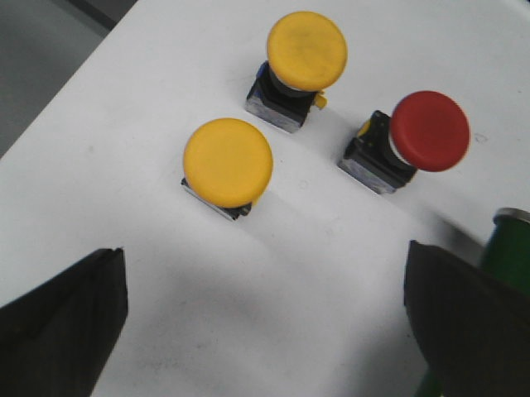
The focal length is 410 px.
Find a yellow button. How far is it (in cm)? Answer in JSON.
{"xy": [227, 153], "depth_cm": 17.1}
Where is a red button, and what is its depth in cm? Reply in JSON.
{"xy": [429, 127], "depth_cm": 18.7}
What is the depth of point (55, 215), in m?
0.226
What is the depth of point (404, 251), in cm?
25.2
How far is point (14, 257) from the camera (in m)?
0.219
